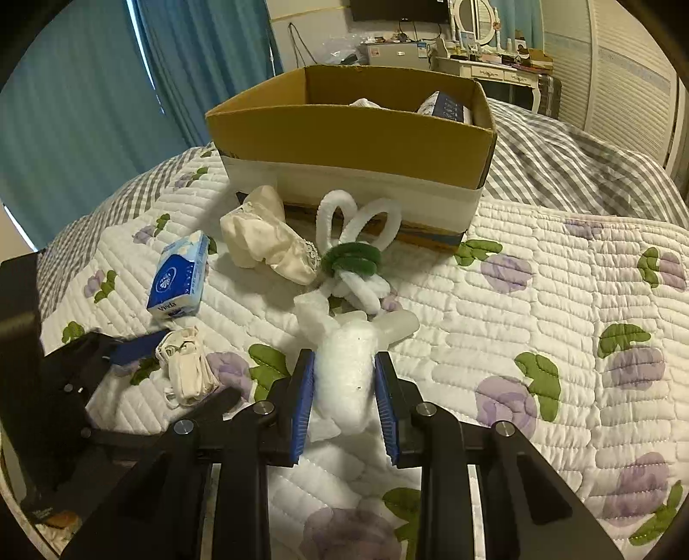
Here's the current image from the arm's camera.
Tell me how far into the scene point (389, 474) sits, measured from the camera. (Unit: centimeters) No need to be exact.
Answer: roughly 11 cm
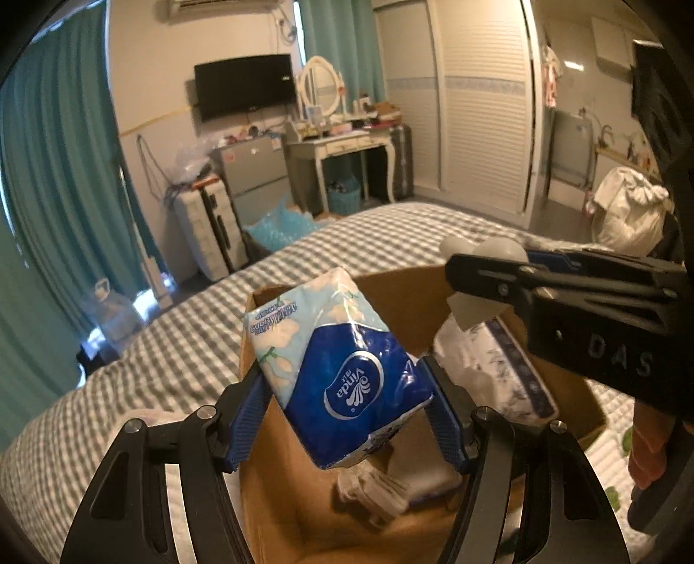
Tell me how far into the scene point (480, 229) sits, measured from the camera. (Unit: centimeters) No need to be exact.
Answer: roughly 41 cm
